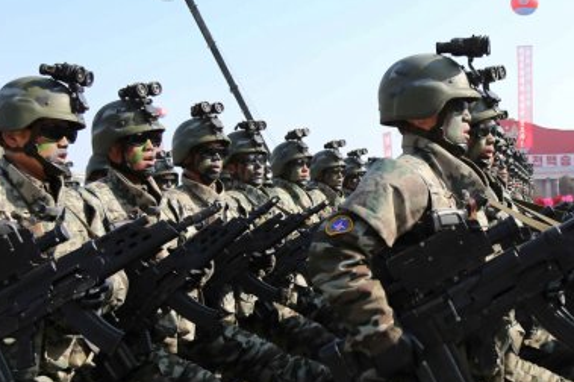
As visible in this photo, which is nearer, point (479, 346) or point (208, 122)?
point (479, 346)

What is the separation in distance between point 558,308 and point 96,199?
274 centimetres

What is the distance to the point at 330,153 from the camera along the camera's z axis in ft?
40.4

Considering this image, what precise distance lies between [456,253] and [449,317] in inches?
10.4

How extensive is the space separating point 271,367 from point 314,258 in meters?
2.45

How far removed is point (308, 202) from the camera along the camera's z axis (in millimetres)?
11049

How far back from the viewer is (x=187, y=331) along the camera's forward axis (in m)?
5.90

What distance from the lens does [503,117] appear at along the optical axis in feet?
23.1

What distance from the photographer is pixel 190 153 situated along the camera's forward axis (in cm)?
771

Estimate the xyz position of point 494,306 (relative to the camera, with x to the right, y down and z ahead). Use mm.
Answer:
(876, 492, 3652)

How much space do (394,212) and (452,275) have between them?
355 mm

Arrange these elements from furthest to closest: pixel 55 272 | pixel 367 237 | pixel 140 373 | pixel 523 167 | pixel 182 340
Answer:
1. pixel 523 167
2. pixel 182 340
3. pixel 140 373
4. pixel 55 272
5. pixel 367 237

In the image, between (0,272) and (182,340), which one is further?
(182,340)

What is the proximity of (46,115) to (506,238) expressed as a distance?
2.57 meters

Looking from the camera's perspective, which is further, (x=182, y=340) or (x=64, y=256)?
(x=182, y=340)

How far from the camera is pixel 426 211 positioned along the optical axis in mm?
3775

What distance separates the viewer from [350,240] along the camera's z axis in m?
3.56

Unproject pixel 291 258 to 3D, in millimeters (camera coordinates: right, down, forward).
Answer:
(50, 637, 8381)

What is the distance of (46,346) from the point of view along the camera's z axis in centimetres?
442

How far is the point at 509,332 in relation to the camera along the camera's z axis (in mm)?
3998

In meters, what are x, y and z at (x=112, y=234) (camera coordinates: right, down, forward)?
(-0.87, 0.22, 4.59)

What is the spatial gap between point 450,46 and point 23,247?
2535 mm

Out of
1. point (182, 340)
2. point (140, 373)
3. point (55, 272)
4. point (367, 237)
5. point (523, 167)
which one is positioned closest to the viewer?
point (367, 237)
